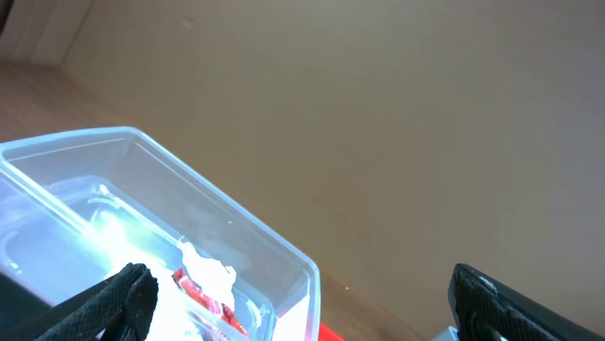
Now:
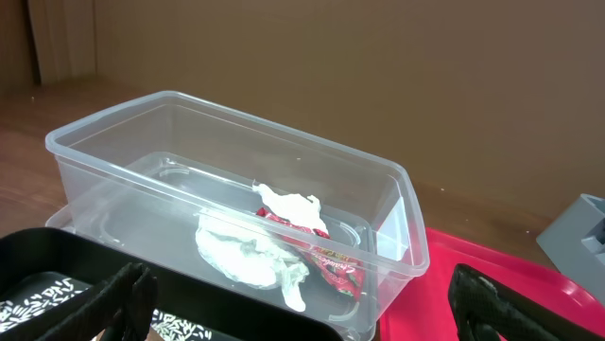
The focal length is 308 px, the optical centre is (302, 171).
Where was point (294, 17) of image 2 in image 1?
[270, 100]
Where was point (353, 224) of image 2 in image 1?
[258, 305]
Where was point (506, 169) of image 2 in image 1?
[402, 285]
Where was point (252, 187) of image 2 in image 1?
[178, 242]
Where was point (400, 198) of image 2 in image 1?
[307, 296]
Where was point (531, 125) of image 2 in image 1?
[429, 255]
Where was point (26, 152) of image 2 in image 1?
out of view
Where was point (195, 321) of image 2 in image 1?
out of view
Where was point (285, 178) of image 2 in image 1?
[211, 240]
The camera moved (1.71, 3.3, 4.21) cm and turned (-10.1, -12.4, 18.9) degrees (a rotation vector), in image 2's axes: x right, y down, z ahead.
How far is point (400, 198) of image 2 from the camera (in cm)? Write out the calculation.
In image 1: (307, 296)
Lens distortion: small
Corrected for the turn = (307, 296) rotated by (10.1, 12.4, -18.9) degrees = (403, 222)
Shift in y = 222 − 198 = 24 px
Pixels from centre = 222 − 171 = 51 px
Depth = (focal length × move down − pixels from centre × move ahead) ÷ shift = (308 × 3.3 − 51 × 4.21) ÷ 24 = (1016.4 − 214.71) ÷ 24 = 801.69 ÷ 24 = 33.4 cm
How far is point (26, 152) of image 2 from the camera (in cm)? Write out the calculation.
In image 1: out of view, so can't triangulate
Estimated depth ≈ 38.3 cm
